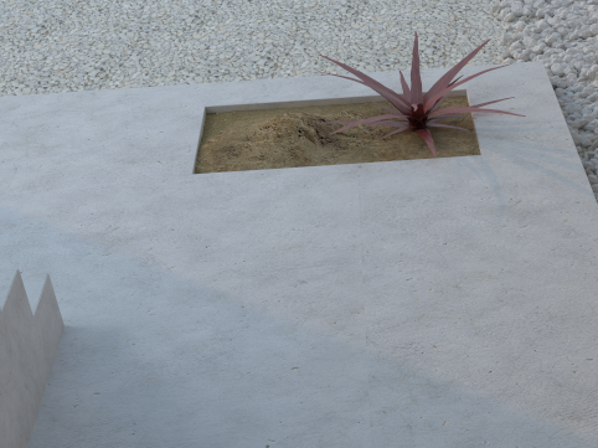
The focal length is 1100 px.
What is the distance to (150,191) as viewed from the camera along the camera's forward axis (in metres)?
3.88

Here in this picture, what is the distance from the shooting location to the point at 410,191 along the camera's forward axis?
372 cm

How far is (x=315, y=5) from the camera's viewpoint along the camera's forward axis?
5.60 meters

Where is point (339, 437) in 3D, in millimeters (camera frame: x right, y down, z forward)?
(98, 527, 2687)

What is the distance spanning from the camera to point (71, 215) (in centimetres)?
379

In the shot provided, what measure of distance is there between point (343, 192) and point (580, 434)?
1408mm

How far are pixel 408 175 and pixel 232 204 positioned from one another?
2.00 ft

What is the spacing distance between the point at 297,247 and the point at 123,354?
0.69m

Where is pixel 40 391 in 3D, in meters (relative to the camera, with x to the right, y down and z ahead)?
(-0.68, 0.44, 2.93)

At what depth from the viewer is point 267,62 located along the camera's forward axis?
505 centimetres

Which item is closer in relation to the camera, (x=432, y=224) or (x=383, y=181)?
(x=432, y=224)

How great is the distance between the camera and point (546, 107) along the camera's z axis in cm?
417

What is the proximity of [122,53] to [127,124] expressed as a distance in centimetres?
101

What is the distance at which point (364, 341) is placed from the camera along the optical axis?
3.02 meters

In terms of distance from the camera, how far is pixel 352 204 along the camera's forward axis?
368 cm

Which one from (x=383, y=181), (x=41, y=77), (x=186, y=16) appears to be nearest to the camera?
(x=383, y=181)

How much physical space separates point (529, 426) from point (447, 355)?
359mm

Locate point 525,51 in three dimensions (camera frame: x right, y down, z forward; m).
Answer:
(0.98, -0.74, 4.83)

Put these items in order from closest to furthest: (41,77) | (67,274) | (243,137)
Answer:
(67,274) < (243,137) < (41,77)

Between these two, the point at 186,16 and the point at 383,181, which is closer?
the point at 383,181

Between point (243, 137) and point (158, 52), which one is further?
point (158, 52)

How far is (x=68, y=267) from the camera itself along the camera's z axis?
11.5 ft

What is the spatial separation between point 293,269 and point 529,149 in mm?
1061
